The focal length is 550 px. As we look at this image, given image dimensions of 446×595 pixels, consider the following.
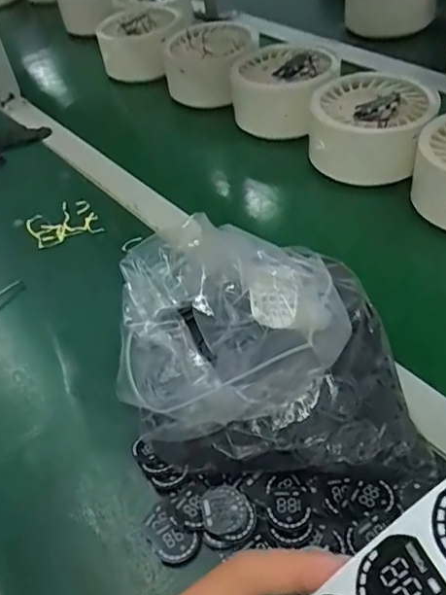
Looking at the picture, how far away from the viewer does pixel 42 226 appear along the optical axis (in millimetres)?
627

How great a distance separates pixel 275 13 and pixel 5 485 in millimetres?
1057

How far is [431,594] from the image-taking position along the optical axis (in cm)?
15.7

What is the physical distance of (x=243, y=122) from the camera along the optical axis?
0.735m

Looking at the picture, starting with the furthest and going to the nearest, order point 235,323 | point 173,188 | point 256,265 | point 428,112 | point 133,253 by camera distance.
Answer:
point 173,188
point 428,112
point 133,253
point 256,265
point 235,323

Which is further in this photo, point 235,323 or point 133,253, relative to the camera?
point 133,253

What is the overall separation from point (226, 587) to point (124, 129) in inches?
32.94

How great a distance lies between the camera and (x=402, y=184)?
2.029 ft

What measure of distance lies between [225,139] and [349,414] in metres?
0.520

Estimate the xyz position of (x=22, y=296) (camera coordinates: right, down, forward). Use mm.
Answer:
(-256, -2, 707)

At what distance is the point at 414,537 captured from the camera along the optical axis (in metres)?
0.168

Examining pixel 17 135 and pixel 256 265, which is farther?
pixel 17 135

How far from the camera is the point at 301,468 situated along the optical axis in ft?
1.223

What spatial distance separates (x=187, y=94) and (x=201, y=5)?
349 mm

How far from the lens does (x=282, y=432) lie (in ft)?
1.218

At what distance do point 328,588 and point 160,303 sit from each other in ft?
0.980

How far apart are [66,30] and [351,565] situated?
113.3 cm

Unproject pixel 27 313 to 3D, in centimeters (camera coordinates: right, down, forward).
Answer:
(-25.3, 2.1, 71.5)

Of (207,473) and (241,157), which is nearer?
(207,473)

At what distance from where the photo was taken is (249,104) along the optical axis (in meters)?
0.691

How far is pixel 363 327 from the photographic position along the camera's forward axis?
1.324 feet

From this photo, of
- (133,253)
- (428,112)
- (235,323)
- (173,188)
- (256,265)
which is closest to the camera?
(235,323)

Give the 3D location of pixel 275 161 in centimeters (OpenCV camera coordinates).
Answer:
(6.9, -17.7, 73.8)
